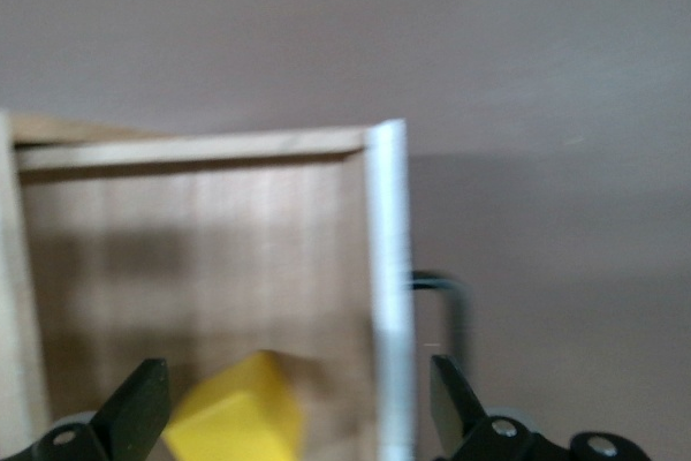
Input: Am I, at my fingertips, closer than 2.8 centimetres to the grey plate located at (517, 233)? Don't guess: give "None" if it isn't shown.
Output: None
Input: Quick check: fingertips to the yellow block, along the approach axis, how far? Tell me briefly. Don't guess: give "None" if it isn't shown.
Output: It's 1.6 centimetres.
